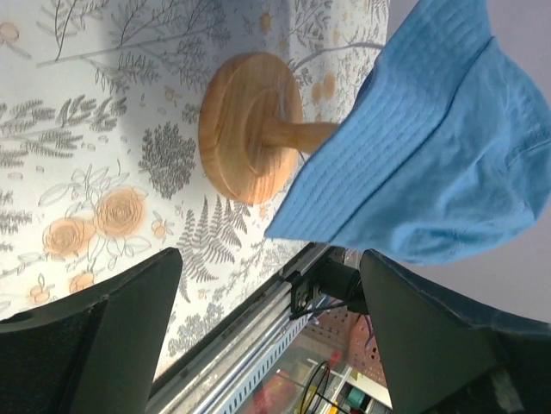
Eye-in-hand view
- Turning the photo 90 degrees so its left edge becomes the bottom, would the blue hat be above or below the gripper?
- Above.
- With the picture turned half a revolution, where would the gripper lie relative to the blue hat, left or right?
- Right.
